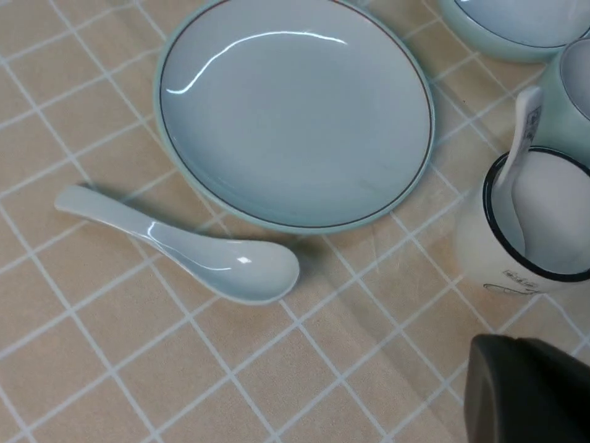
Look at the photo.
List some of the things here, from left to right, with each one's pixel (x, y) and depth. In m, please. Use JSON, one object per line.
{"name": "white ceramic spoon", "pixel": [244, 272], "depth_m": 0.316}
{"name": "light blue plate", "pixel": [296, 116], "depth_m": 0.366}
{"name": "white ceramic spoon", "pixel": [529, 102], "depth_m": 0.261}

